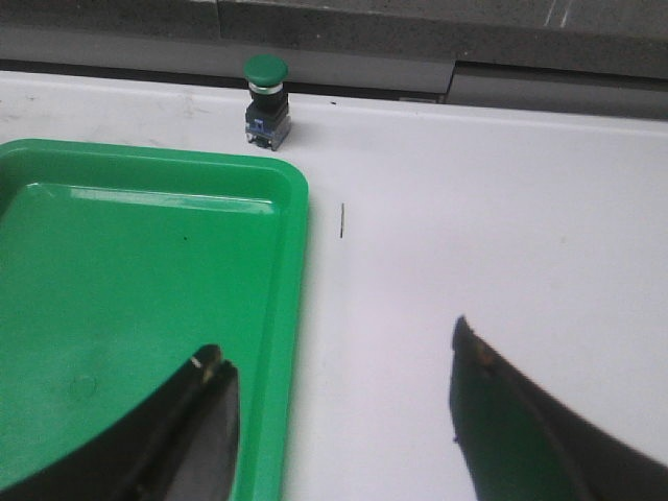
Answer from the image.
From the green button, is the gripper toward the left or right edge of the image?
(1) right
(2) left
-> 1
Quick one: in the image, is the green button down or up from the green tray at pixel (144, 255)?
(1) down
(2) up
-> 2
Direction check: does moving the green tray at pixel (144, 255) to the green button mean going left or right in the image?
(1) left
(2) right
-> 2
